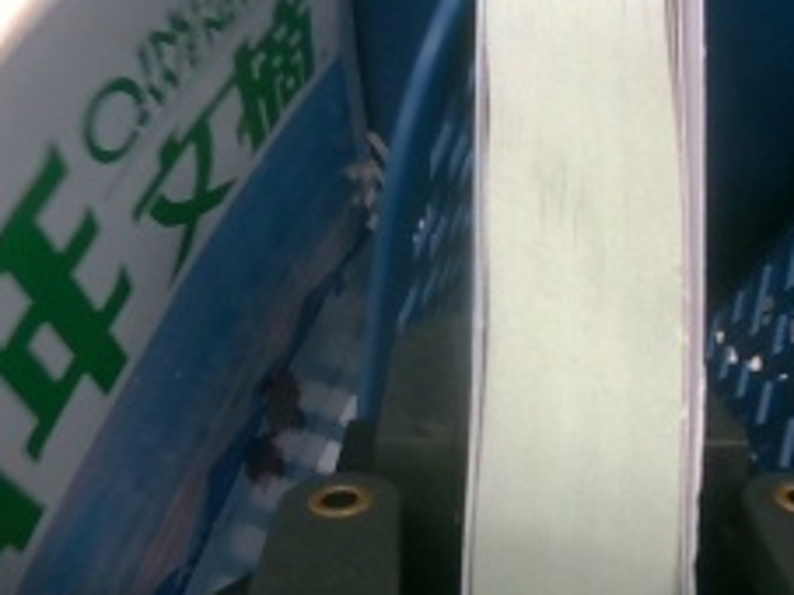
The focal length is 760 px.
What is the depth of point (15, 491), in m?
0.140
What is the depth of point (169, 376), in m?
0.183
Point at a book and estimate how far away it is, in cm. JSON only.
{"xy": [589, 306], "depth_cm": 7.1}
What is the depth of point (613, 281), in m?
0.071
